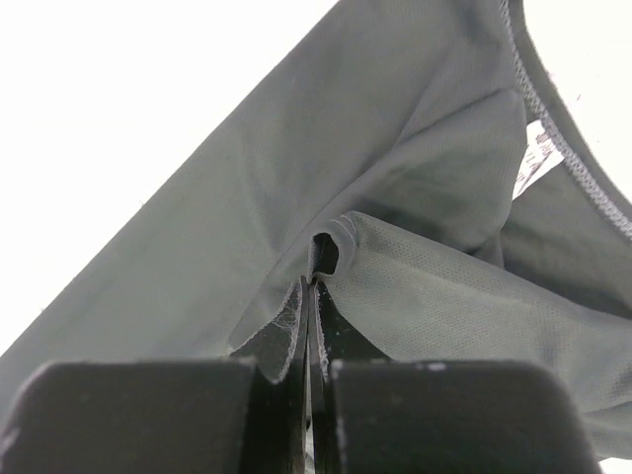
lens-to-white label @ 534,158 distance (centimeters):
16
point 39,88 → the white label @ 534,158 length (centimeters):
26
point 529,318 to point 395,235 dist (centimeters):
7
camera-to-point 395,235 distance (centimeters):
16
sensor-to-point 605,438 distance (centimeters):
19
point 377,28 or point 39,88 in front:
point 377,28
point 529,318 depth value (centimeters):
17
